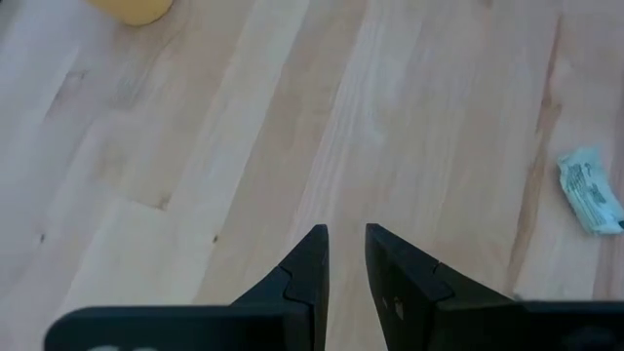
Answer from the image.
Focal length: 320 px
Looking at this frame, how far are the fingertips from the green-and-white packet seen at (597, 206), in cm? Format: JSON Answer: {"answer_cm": 18.3}
